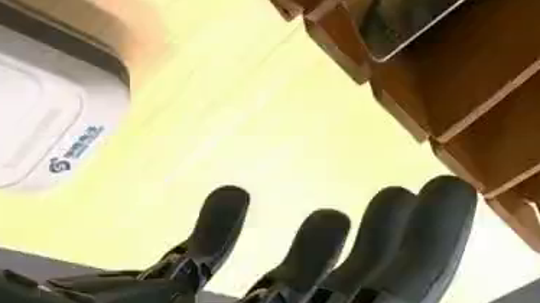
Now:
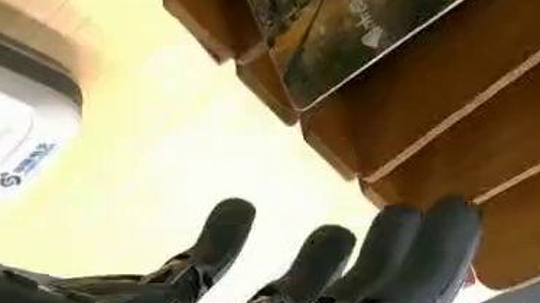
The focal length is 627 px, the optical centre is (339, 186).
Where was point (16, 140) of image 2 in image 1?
[66, 124]
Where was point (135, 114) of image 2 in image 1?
[180, 96]
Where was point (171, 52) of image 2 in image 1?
[217, 29]
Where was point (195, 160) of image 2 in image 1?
[240, 143]
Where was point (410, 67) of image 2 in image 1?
[482, 19]
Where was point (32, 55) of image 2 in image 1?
[80, 35]
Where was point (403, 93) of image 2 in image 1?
[476, 46]
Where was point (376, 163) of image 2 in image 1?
[448, 122]
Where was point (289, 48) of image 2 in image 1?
out of view
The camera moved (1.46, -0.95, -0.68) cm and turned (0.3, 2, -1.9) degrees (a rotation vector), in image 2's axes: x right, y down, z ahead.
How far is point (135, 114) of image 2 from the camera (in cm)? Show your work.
Match in image 1: (180, 96)
Lens distortion: small
Without the rotation = (180, 96) rotated by (-0.3, -2, 1.9) degrees = (160, 93)
Parallax in x = 160 - 135 = 25 px
Pixels from centre = 160 - 339 = -179 px
Depth = (focal length * move right - pixels from centre * move ahead) / parallax = (627 * 1.46 - (-179) * (-0.68)) / 25 = (915.42 - 121.72) / 25 = 793.7 / 25 = 31.7 cm
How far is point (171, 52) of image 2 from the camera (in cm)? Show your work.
Match in image 1: (217, 29)
Lens distortion: small
Without the rotation = (217, 29) rotated by (-0.3, -2, 1.9) degrees = (200, 27)
Parallax in x = 200 - 171 = 29 px
Pixels from centre = 200 - 339 = -139 px
Depth = (focal length * move right - pixels from centre * move ahead) / parallax = (627 * 1.46 - (-139) * (-0.68)) / 29 = (915.42 - 94.52) / 29 = 820.9 / 29 = 28.3 cm
